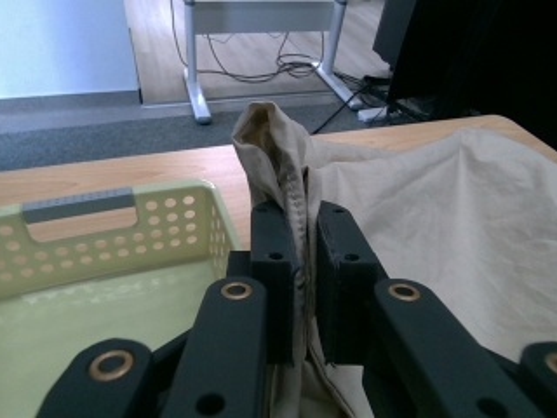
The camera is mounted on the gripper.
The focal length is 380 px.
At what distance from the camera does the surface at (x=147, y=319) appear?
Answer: about 30.2 cm
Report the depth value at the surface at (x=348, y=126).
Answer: about 179.7 cm
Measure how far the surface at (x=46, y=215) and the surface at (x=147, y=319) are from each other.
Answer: about 11.1 cm
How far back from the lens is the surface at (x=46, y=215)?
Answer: about 27.1 cm
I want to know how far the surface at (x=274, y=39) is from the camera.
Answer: about 248.2 cm
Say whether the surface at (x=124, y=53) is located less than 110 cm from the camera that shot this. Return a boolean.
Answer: false
